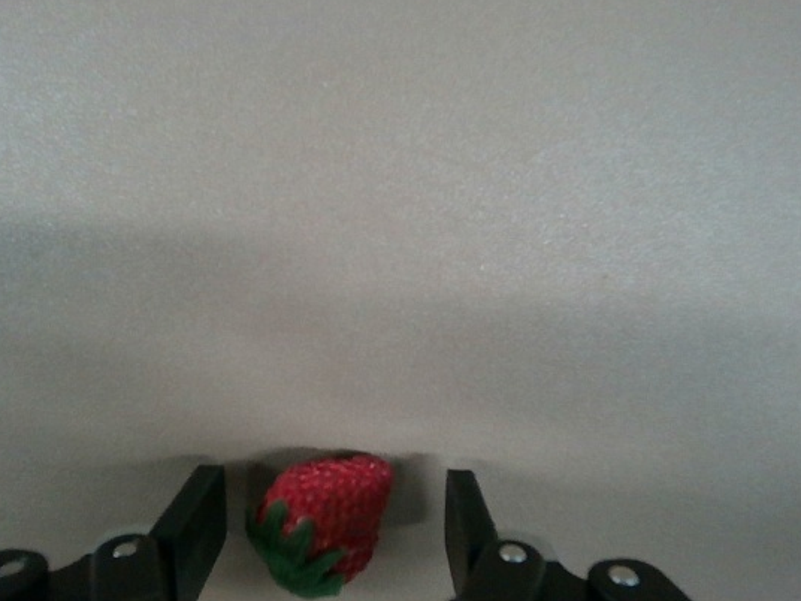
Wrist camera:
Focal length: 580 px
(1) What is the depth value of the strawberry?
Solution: The strawberry has a depth from the camera of 13.4 centimeters.
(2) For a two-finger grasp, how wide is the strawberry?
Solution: A grasp on the strawberry requires a jaw opening of about 3.8 centimeters.
